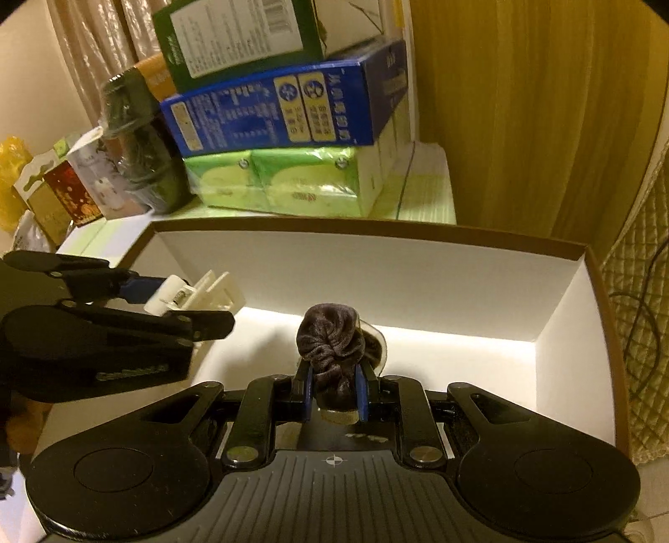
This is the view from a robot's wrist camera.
From where the picture was taken, point (544,161) is about 0.416 m away.
The open box @ (418,284) and point (204,410) sit about 0.165 m from each other.
For the dark velvet scrunchie @ (330,347) versus the open box @ (418,284), the deeper object is the open box.
